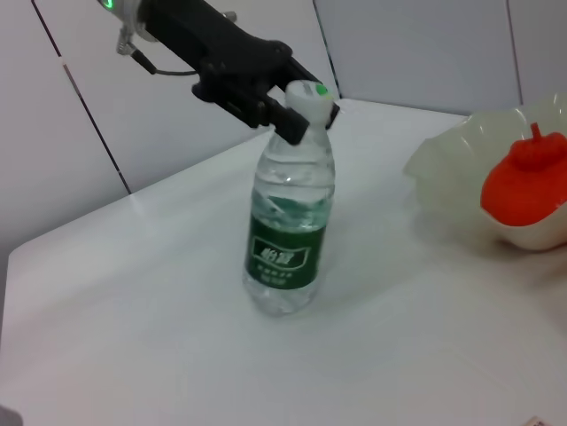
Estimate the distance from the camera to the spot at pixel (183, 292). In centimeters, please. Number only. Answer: 52.1
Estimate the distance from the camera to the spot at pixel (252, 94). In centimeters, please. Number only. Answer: 36.7
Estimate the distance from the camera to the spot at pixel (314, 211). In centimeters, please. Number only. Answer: 38.5
